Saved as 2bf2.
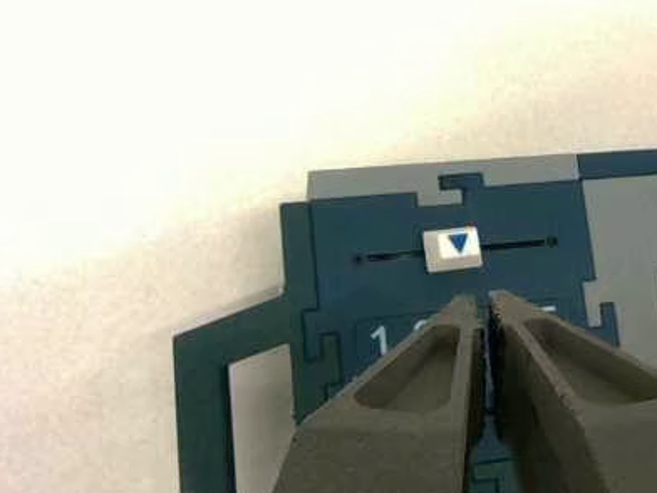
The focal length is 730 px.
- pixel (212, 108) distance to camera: 34.0 cm
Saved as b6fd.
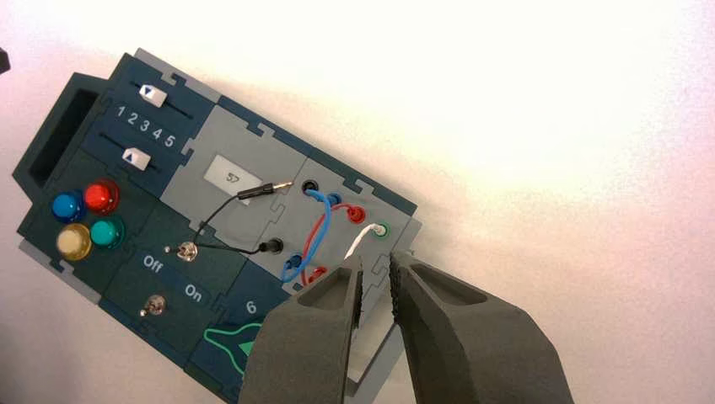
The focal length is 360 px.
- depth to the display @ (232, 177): 30.8 cm
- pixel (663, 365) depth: 32.6 cm
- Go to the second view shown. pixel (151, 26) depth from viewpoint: 43.0 cm
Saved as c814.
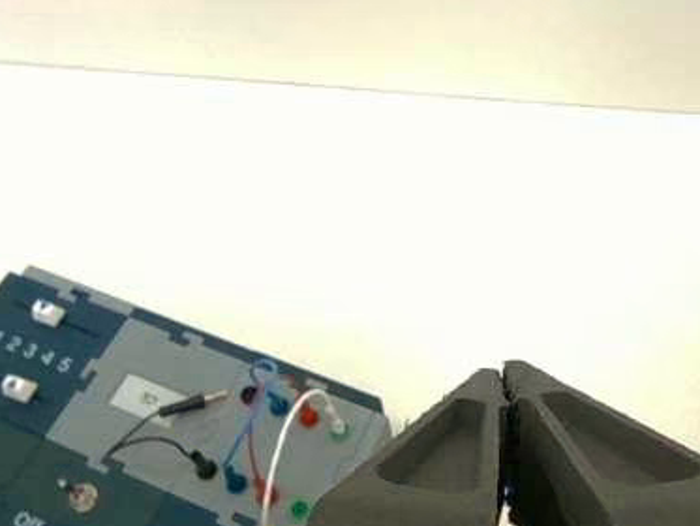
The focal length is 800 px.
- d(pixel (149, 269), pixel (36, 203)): 14.3 cm
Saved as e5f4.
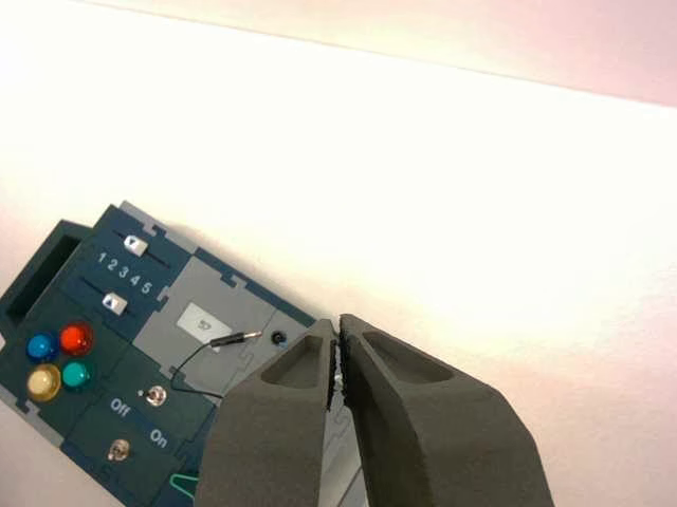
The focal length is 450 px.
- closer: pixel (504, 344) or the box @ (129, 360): the box @ (129, 360)
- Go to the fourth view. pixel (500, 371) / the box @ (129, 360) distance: 35.7 cm
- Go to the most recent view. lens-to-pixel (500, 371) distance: 45.7 cm
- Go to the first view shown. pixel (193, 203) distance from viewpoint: 33.4 cm
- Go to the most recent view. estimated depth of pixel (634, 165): 50.4 cm
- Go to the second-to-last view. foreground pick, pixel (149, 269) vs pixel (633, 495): pixel (633, 495)
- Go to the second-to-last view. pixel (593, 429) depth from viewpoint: 10.3 cm
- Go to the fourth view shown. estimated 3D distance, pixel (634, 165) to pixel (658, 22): 14.1 cm
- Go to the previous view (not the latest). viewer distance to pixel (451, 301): 67.1 cm
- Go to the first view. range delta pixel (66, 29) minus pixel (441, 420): 25.5 cm
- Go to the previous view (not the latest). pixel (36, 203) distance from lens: 78.8 cm
